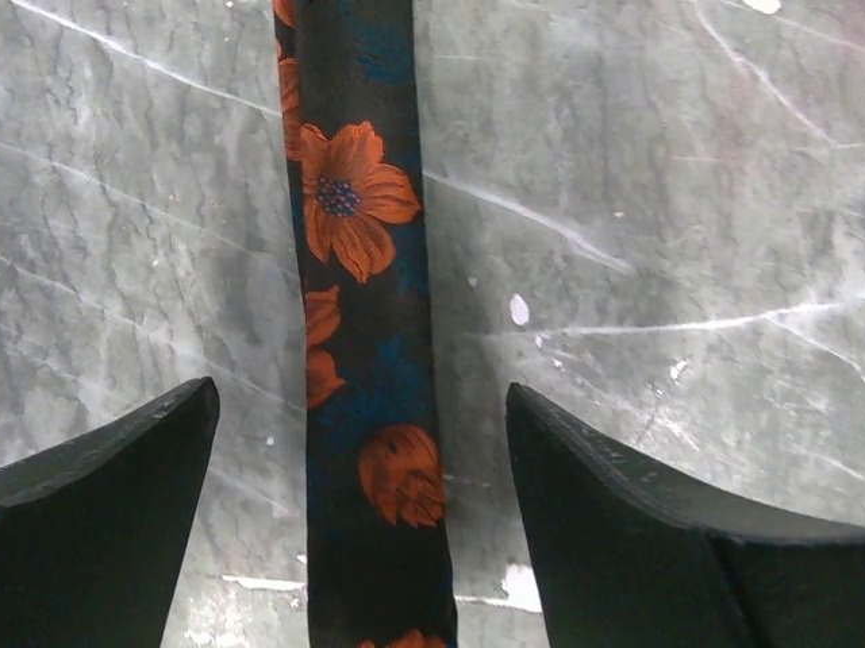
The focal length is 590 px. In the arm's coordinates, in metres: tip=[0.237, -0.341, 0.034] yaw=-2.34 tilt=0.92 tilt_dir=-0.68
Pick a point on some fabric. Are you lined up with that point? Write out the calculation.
Fabric: pixel (379, 566)
Where the gripper would land if lowered straight down: (359, 396)
Gap right in the picture ~ 0.008 m
Gap up in the picture ~ -0.037 m
Picture right, in the arm's axes = (cos(yaw), sin(yaw)) = (cos(-2.34), sin(-2.34)) = (-0.696, -0.718)
Picture up, in the arm's axes = (-sin(yaw), cos(yaw)) = (0.718, -0.696)
Move = gap right * picture right + gap up * picture up = 0.008 * (-0.696, -0.718) + (-0.037) * (0.718, -0.696) = (-0.032, 0.020) m
Target = tip + move = (0.237, -0.341) + (-0.032, 0.020) = (0.205, -0.321) m
Distance to move = sqrt((-0.032)**2 + 0.020**2) = 0.038 m
Lined up (within 0.02 m)? 0.038 >= 0.02, so no
